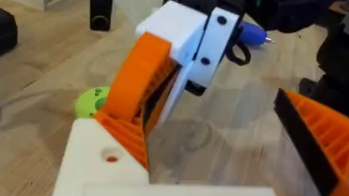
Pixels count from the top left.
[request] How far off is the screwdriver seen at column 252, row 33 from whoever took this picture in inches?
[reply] 25.2 in
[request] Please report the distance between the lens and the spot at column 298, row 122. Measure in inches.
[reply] 6.0 in
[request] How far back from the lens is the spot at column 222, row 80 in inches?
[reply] 20.5 in
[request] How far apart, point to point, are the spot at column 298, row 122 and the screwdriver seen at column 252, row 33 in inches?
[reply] 20.7 in
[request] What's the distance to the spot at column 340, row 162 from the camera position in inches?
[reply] 4.8 in
